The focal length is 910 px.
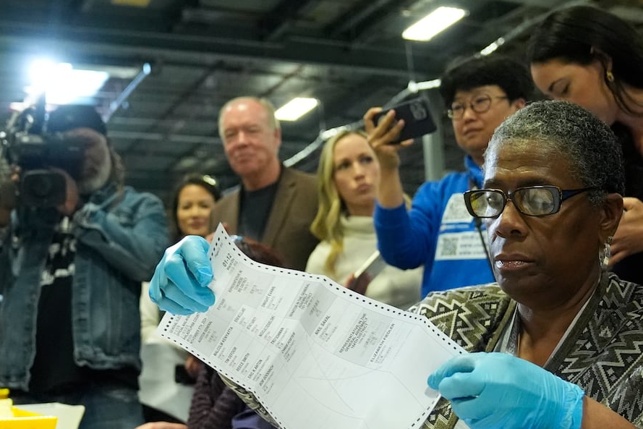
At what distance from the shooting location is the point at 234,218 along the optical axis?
2.90 m

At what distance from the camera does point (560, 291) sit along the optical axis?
1277mm

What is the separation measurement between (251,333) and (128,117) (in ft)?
31.8

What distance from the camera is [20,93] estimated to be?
9.59 m

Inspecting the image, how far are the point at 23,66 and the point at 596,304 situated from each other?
27.7 feet

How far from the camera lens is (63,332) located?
89.6 inches

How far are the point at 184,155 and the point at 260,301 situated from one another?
11419mm

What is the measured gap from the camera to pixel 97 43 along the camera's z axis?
7.86 metres

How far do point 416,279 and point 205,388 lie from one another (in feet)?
2.68

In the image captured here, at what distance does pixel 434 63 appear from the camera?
9110 mm

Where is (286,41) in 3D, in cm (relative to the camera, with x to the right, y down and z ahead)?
(-34, -162, 860)

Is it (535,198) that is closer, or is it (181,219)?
(535,198)

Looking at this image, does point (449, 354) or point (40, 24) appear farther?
point (40, 24)

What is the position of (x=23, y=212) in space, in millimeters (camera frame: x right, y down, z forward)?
(-791, -6, 2367)

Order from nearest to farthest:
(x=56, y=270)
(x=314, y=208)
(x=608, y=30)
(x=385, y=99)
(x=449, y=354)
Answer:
1. (x=449, y=354)
2. (x=608, y=30)
3. (x=56, y=270)
4. (x=314, y=208)
5. (x=385, y=99)

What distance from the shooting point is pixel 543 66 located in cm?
186

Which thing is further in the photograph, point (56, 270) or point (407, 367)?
point (56, 270)

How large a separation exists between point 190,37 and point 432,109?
6.11 m

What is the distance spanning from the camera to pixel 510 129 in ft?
4.30

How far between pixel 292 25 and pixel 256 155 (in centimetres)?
595

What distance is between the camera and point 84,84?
8.84 metres

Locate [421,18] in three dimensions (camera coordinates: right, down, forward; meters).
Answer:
(0.87, -1.72, 8.14)

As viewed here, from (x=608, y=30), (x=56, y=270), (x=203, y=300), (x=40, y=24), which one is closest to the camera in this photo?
(x=203, y=300)
